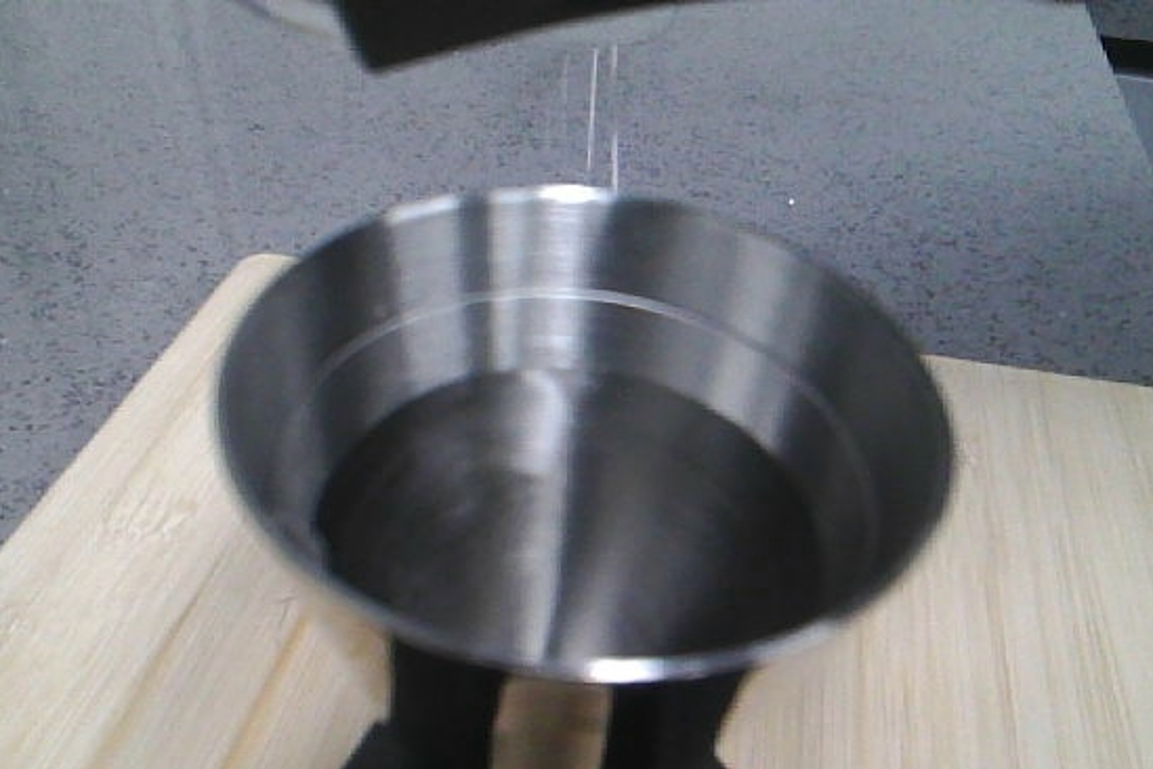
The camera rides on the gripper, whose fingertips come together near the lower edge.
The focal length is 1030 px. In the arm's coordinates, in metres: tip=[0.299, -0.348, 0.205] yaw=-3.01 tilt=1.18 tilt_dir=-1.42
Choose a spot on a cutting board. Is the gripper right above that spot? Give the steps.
Cutting board: pixel (135, 698)
Where the gripper would land: (531, 756)
Offset right in the image ≈ -0.078 m
Offset up in the image ≈ 0.055 m
Image right, in the arm's axes = (cos(yaw), sin(yaw)) = (cos(-3.01), sin(-3.01)) = (-0.991, -0.131)
Image up, in the arm's axes = (-sin(yaw), cos(yaw)) = (0.131, -0.991)
Move = offset right × image right + offset up × image up = -0.078 × (-0.991, -0.131) + 0.055 × (0.131, -0.991) = (0.085, -0.044) m
Target = tip + move = (0.299, -0.348) + (0.085, -0.044) = (0.384, -0.392) m
Distance to move = √(0.085² + (-0.044)²) = 0.096 m
Lined up (within 0.02 m)? 0.096 ≥ 0.02, so no
